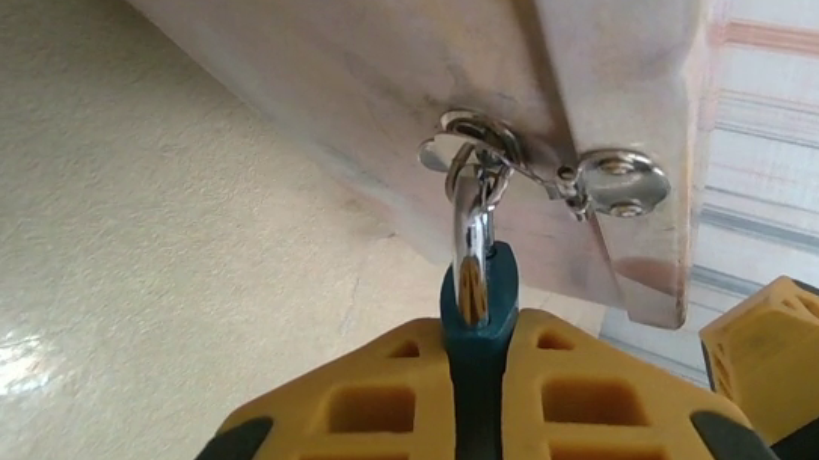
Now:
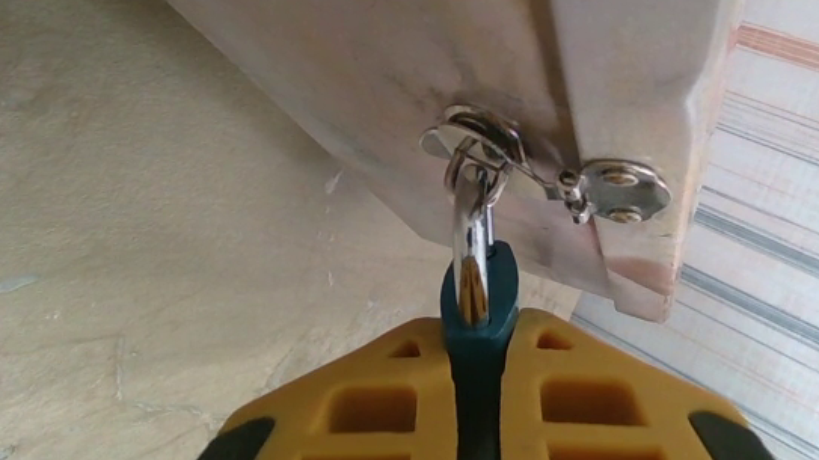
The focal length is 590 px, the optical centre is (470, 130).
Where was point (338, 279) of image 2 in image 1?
hidden
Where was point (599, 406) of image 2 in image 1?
on the gripper
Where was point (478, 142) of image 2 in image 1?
moved
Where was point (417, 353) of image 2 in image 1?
on the gripper
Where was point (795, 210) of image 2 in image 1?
[799, 195]
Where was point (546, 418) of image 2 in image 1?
on the gripper
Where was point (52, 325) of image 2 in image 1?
out of view
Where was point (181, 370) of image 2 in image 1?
out of view
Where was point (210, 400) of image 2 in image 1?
out of view
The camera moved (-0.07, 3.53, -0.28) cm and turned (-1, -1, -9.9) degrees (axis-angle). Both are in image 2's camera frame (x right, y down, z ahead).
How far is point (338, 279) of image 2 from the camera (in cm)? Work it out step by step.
Same point in image 1: hidden, so can't triangulate
Estimated depth ~ 23.1 cm
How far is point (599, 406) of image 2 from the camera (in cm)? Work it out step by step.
Same point in image 1: it moves with the camera, so can't triangulate
Estimated depth ~ 7.1 cm
